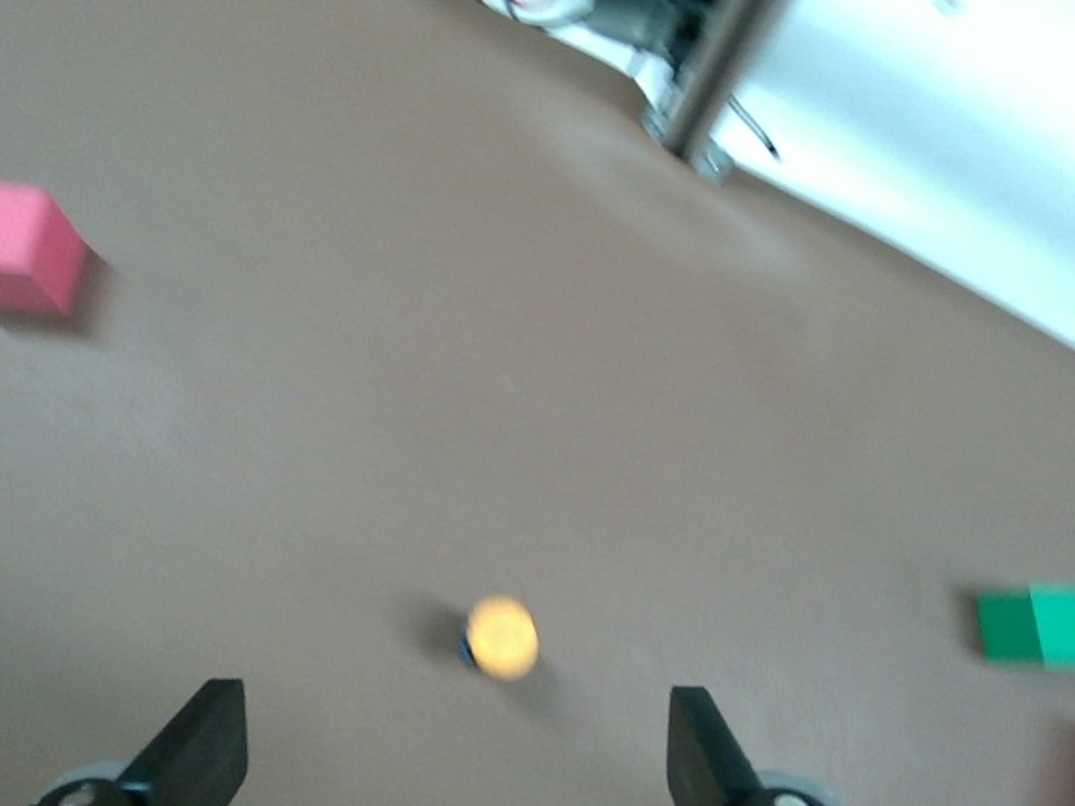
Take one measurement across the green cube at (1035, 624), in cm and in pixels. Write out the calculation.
Real size ≈ 5.0 cm
Opposite edges: (1035, 585), (1035, 662)
Apparent size = 662 - 585 = 77 px
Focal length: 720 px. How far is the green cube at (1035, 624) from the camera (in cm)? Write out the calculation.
Distance = focal length * real size / apparent size = 720 * 5.0 / 77 = 46.8 cm
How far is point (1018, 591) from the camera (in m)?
0.528
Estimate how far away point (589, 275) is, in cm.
56.3
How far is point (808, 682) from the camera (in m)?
0.489
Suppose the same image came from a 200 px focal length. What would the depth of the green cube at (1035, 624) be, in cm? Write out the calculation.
Distance = focal length * real size / apparent size = 200 * 5.0 / 77 = 13.0 cm
